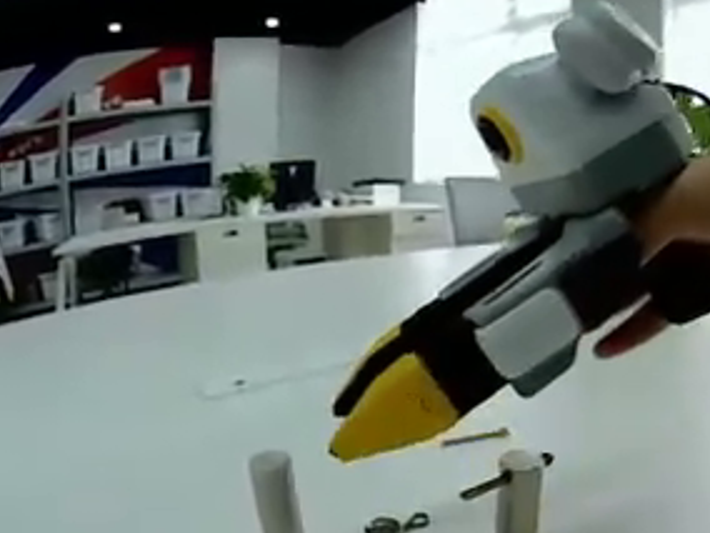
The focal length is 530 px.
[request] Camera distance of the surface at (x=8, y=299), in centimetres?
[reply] 399.2 centimetres from the camera.
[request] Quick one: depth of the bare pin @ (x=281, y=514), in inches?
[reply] 8.5 inches or so.
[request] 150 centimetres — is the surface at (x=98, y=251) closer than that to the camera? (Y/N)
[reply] N
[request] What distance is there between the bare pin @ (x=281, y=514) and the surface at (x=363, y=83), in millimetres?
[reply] Around 5732 millimetres.
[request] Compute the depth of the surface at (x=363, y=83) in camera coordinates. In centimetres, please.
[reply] The camera is 554.9 centimetres from the surface at (x=363, y=83).
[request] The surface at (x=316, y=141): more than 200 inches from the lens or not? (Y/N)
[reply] Y
